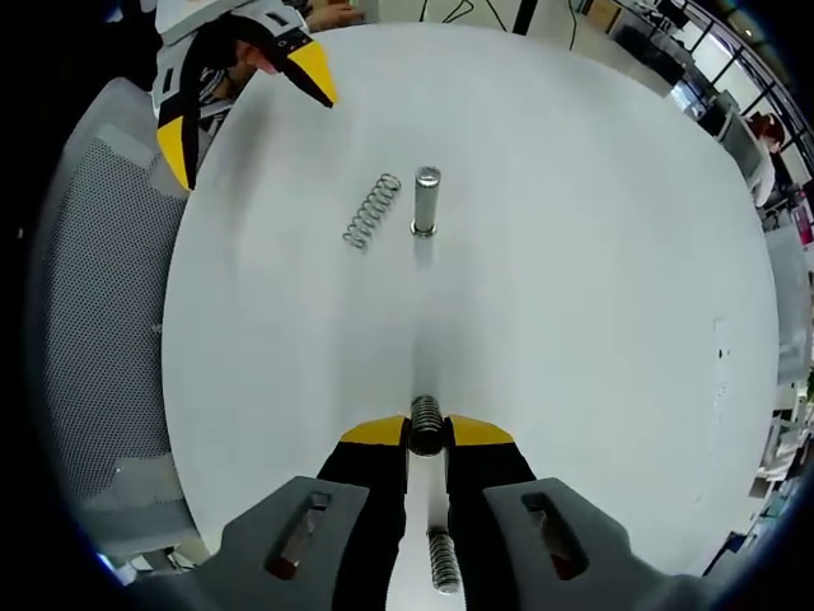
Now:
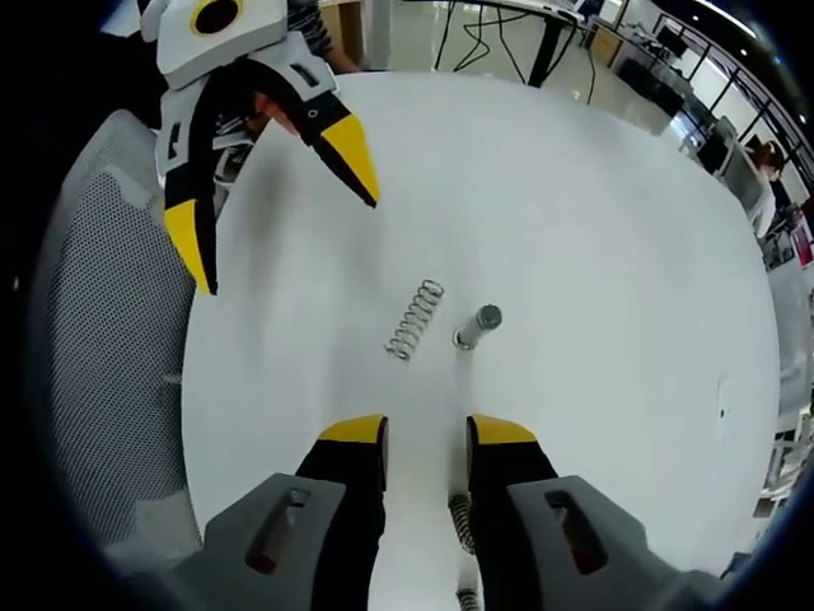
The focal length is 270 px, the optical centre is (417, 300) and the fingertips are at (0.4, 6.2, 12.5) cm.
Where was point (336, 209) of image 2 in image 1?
[308, 131]
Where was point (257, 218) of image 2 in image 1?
[240, 150]
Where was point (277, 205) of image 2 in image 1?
[258, 138]
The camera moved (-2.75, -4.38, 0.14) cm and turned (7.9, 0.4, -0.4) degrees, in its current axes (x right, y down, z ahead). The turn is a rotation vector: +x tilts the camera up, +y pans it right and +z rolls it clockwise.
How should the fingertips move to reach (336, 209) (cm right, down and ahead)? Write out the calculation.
Same point in image 1: (308, 131)
Lens distortion: too large to triangulate
Depth ≈ 20.2 cm
Right of the camera ≈ -6.5 cm
Down from the camera ≈ -7.4 cm
Offset = (right, down, depth) − fingertips = (-6.5, -7.4, 20.2) − (0.4, 6.2, 12.5) = (-6.9, -13.6, 7.7) cm
If I closed now, would that point be between the fingertips? no
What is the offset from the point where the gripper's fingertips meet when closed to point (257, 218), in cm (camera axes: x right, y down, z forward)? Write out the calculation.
Same point in image 1: (240, 150)
Lens distortion: too large to triangulate
Depth ≈ 20.0 cm
Right of the camera ≈ -14.1 cm
Down from the camera ≈ -7.3 cm
Offset = (right, down, depth) − fingertips = (-14.1, -7.3, 20.0) − (0.4, 6.2, 12.5) = (-14.5, -13.5, 7.5) cm
If I closed now, would that point be between the fingertips? no
